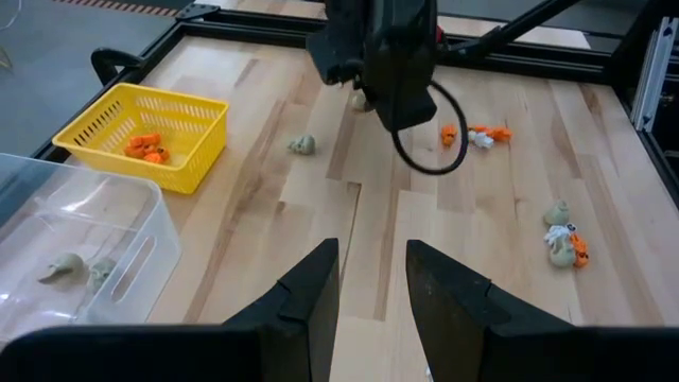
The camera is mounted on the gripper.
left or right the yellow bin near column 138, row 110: Left
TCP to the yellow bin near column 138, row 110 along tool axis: 352 millimetres
